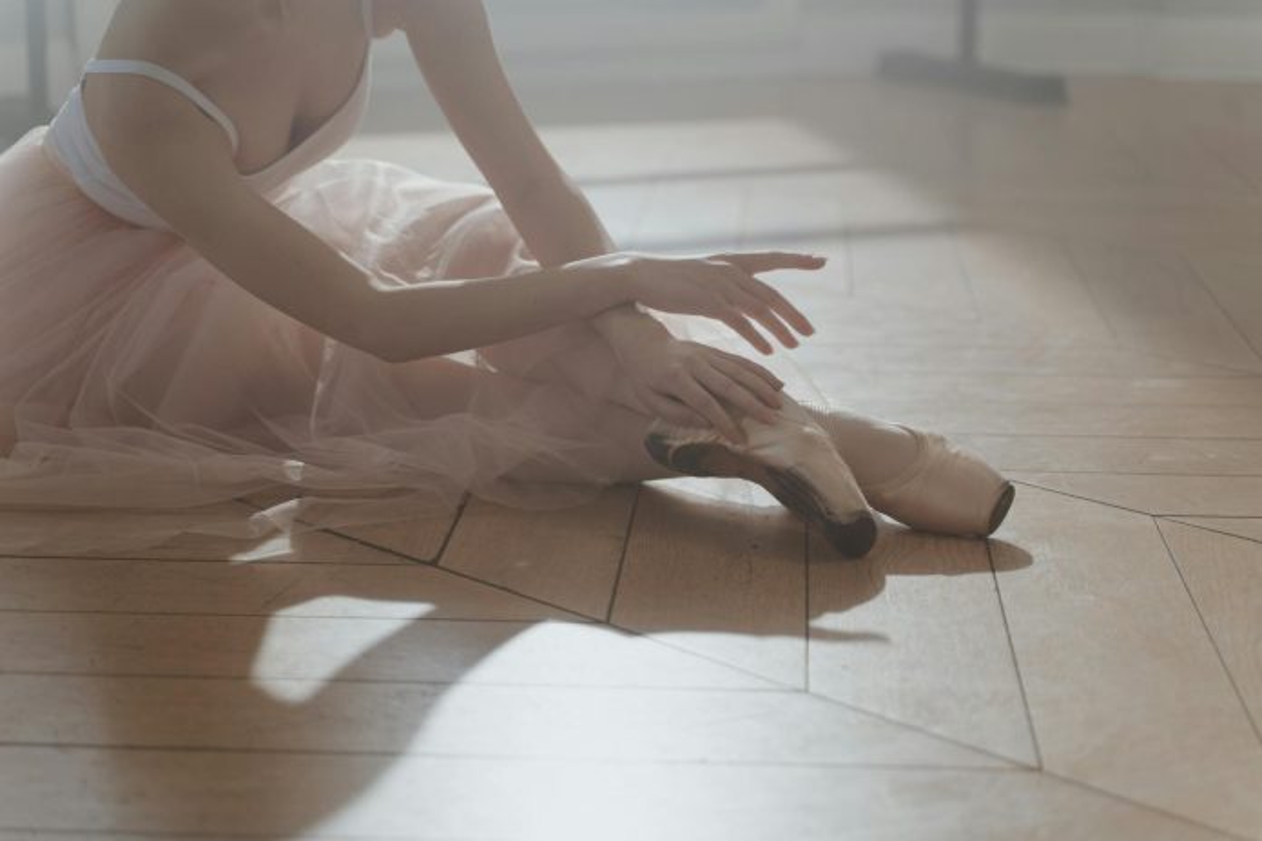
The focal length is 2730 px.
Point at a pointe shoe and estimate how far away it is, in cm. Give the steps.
Position in the image: (776, 470)
Edge pixels: (653, 421), (874, 519)
Span in pixels = √((874 − 653)² + (519 − 421)²) = 242 px
Actual span ≈ 20.0 cm
Distance = focal length × actual span / span in pixels = 2730 × 20.0 / 242 = 225.6 cm
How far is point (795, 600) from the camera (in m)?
2.202
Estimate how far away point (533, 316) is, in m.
2.312
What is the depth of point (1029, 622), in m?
2.154
